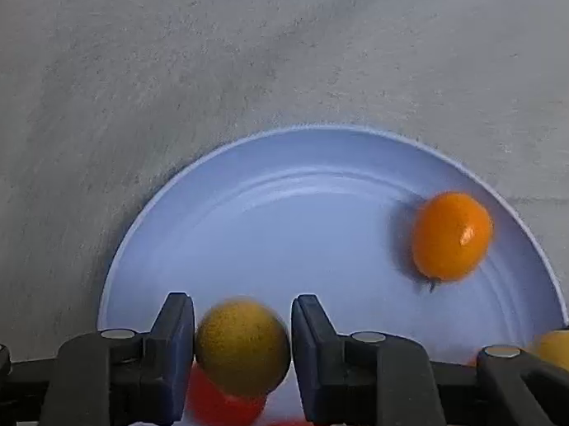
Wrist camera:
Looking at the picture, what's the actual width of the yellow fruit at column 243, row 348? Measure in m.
0.02 m
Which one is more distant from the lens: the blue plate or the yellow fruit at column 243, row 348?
The blue plate
